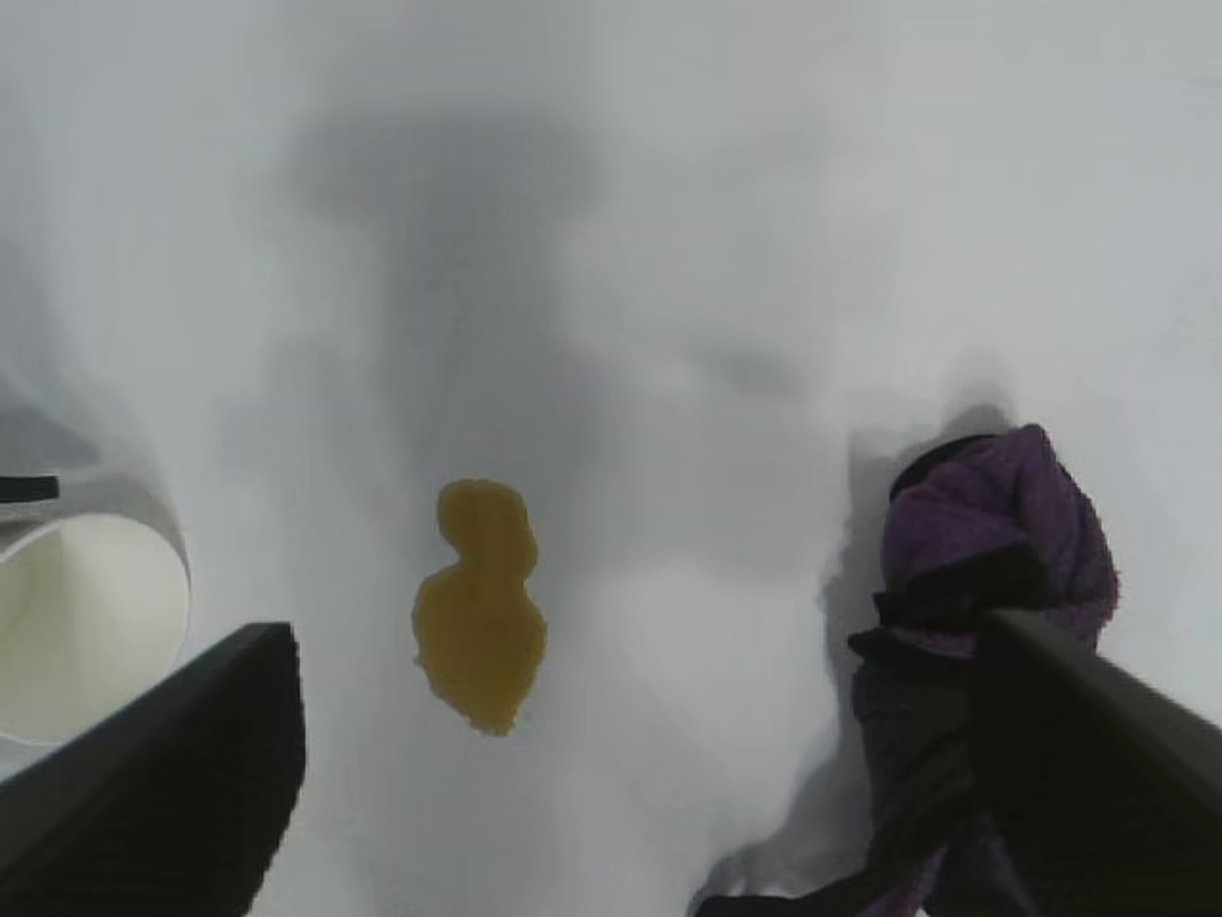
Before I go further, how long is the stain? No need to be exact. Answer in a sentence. The true length of the stain, not its pixel size, is 73 mm.
